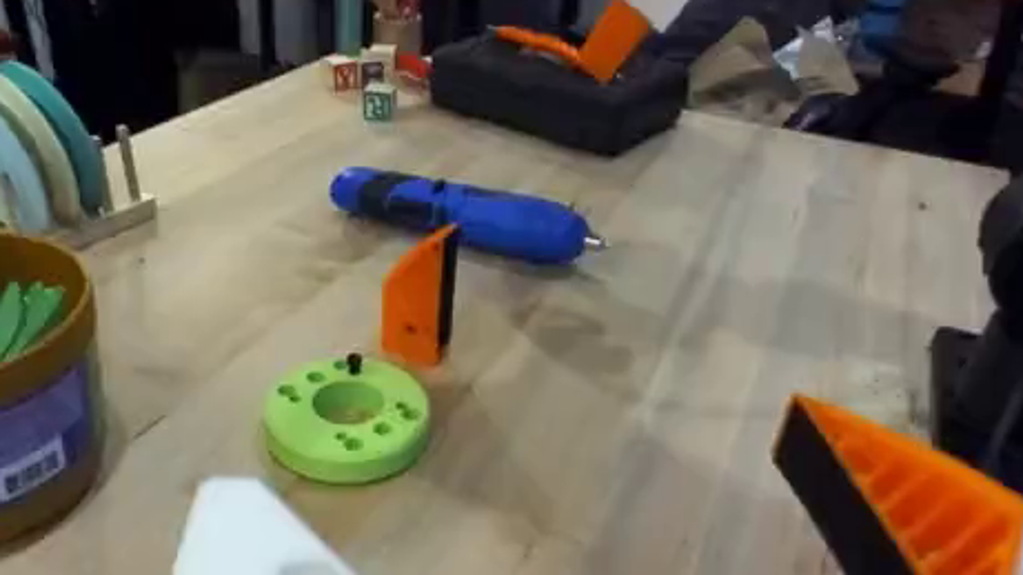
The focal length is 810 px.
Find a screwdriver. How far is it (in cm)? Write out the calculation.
Location: (522, 227)
Endpoints: (334, 184), (604, 246)
Size in the image = sqrt((604 - 334)^2 + (246 - 184)^2) = 277 px
Real size ≈ 21.6 cm
Depth = focal length * real size / size in the image = 810 * 21.6 / 277 = 63.2 cm
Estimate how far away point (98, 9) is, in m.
2.26
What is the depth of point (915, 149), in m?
1.54
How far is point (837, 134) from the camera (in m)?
1.51
